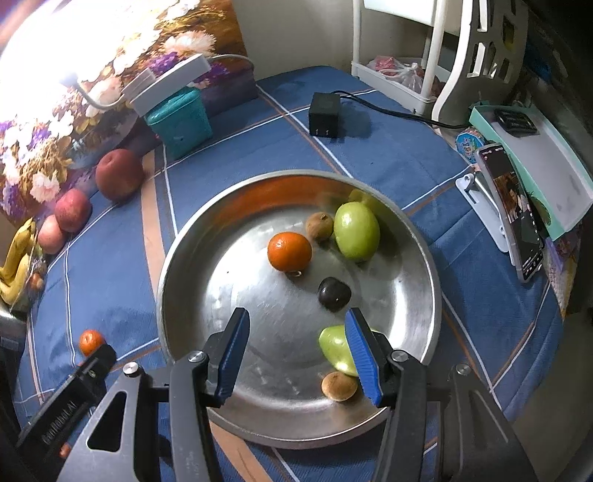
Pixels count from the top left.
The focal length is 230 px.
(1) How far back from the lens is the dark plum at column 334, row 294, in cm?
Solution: Approximately 17.5 cm
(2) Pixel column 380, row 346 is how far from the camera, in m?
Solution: Approximately 0.082 m
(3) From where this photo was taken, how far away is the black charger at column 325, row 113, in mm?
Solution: Approximately 238 mm
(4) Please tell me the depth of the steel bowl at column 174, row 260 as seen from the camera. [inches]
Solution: Approximately 7.3 in
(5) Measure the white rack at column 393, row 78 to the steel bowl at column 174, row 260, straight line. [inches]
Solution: Approximately 19.6 in
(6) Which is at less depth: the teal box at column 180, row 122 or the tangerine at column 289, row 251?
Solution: The tangerine
